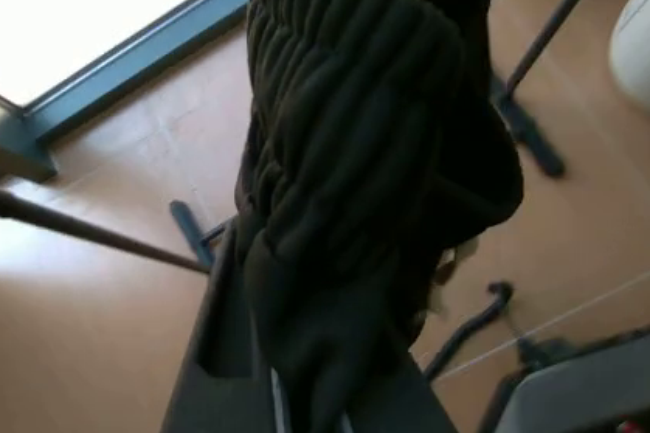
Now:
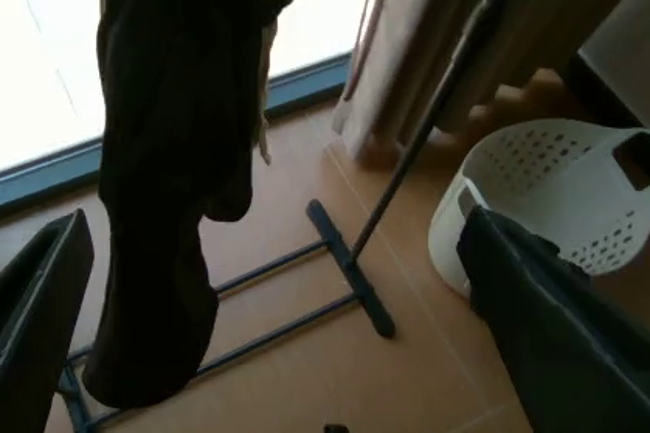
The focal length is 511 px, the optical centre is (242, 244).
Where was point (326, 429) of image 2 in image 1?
[490, 287]
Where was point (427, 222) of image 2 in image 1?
[609, 28]
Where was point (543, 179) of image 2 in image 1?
out of view
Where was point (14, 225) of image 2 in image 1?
[130, 109]
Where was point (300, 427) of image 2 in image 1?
[456, 285]
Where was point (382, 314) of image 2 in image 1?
[547, 151]
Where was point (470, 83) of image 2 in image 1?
out of view
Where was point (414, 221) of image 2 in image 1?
[591, 27]
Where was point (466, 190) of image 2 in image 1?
out of view
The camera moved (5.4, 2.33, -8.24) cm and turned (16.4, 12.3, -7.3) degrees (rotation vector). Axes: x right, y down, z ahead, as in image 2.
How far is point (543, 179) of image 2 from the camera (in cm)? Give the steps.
Same point in image 1: out of view, so can't triangulate
Depth ~ 126.7 cm
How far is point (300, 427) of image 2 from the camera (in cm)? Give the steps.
Same point in image 1: (456, 285)
Lens distortion: small
Corrected for the turn = (456, 285) rotated by (-16.4, -12.3, 7.3) degrees = (330, 453)
Shift in x = 330 - 300 = 30 px
Pixels from centre = 330 - 242 = 88 px
Depth = (focal length * move right - pixels from centre * move ahead) / shift = (511 * 5.4 - 88 * (-8.24)) / 30 = (2759.4 - (-725.12)) / 30 = 3484.52 / 30 = 116.2 cm
